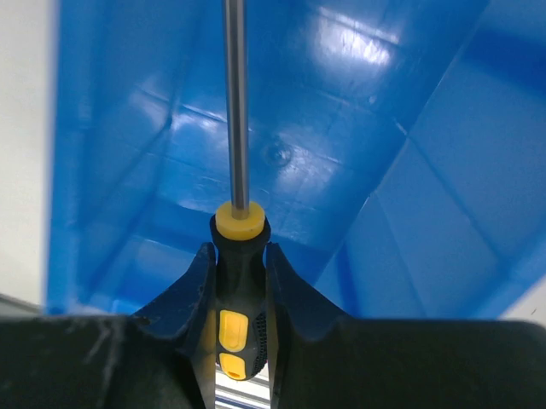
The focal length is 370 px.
- point (493, 34) → the bin at (432, 170) length (centimeters): 6.3
- lens-to-point (537, 180) distance (centimeters): 12.5
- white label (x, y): Not in frame
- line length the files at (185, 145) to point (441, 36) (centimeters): No files in view
- screwdriver position in the image: (240, 223)
